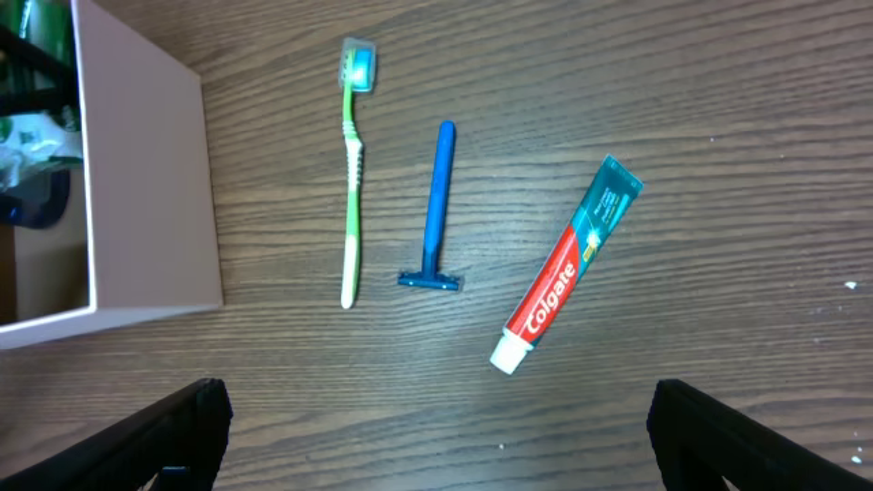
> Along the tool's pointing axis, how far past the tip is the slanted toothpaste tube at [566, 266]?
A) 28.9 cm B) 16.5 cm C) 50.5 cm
B)
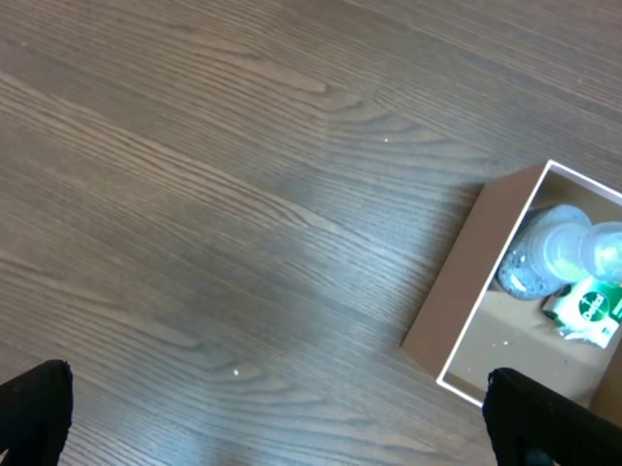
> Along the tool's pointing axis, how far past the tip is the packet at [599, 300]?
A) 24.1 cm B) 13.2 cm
A)
